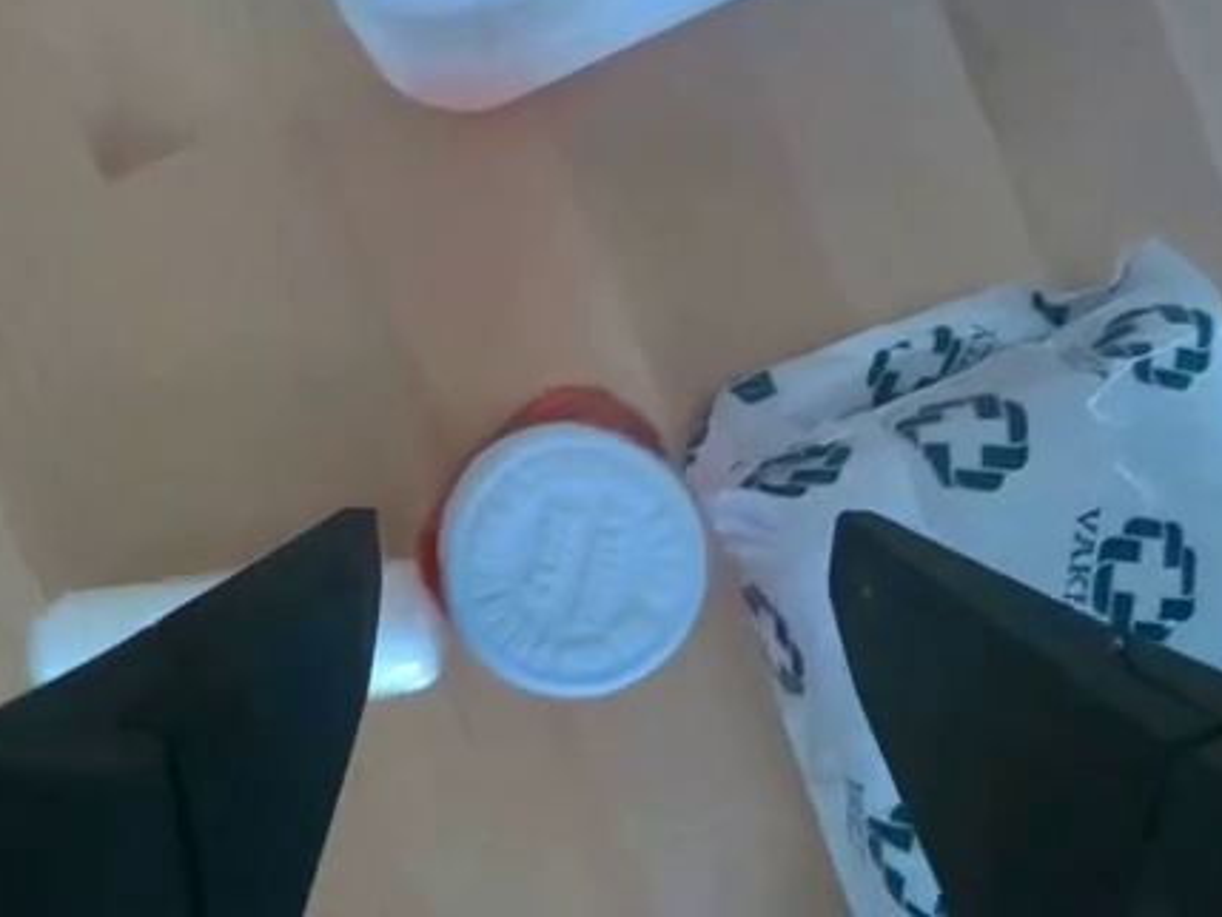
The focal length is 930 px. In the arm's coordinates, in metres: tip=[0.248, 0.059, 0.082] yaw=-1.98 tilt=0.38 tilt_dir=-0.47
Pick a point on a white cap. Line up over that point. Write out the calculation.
White cap: at (573, 562)
Where the gripper would land: (614, 564)
Error right in the image ≈ -0.006 m
Error up in the image ≈ 0.001 m
Image right, in the arm's axes = (cos(yaw), sin(yaw)) = (cos(-1.98), sin(-1.98)) = (-0.398, -0.917)
Image up, in the arm's axes = (-sin(yaw), cos(yaw)) = (0.917, -0.398)
Move = error right × image right + error up × image up = -0.006 × (-0.398, -0.917) + 0.001 × (0.917, -0.398) = (0.003, 0.005) m
New position = tip + move = (0.248, 0.059) + (0.003, 0.005) = (0.251, 0.064) m
Distance to move = √(0.003² + 0.005²) = 0.006 m
Lined up to begin with (within 0.02 m)? 0.006 < 0.02, so yes
